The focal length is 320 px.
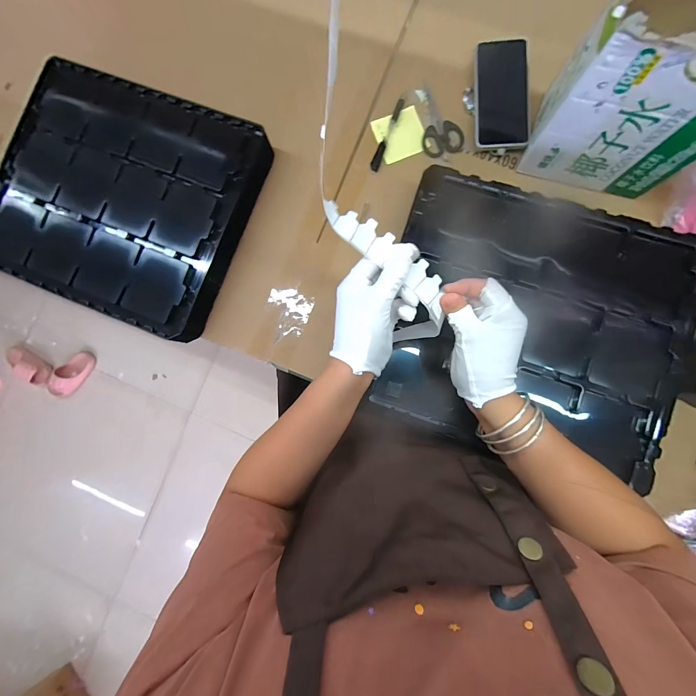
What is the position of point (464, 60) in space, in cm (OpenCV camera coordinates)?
(18.5, -45.5, 50.9)

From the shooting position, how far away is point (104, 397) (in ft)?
4.43

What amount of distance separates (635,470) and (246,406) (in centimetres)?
127.5

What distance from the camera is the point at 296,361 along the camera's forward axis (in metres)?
0.52

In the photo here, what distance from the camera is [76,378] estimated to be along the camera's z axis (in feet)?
4.26

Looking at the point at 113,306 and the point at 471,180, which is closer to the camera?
the point at 471,180

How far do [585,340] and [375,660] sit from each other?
40.6cm

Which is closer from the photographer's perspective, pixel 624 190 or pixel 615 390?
pixel 615 390

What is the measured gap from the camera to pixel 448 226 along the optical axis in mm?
432

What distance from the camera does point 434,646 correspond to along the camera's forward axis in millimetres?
210

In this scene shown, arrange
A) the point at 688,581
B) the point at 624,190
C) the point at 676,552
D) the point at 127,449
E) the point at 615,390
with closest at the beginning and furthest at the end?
the point at 688,581 → the point at 676,552 → the point at 615,390 → the point at 624,190 → the point at 127,449

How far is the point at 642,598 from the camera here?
223mm

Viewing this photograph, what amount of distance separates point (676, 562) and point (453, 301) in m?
0.29

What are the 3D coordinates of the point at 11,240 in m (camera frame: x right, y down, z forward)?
(-0.513, -0.164, 0.489)

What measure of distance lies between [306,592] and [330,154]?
1.865 ft

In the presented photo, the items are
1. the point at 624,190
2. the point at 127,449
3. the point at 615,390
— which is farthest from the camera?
the point at 127,449

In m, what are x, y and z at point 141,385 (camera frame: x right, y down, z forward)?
(-0.852, 0.156, 1.326)

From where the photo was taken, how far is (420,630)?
0.22 metres

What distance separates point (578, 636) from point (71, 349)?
1685mm

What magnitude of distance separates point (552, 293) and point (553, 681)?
0.38 meters

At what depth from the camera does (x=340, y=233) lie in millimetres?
294

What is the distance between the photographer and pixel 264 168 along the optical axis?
514 mm

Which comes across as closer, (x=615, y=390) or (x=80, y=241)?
(x=615, y=390)
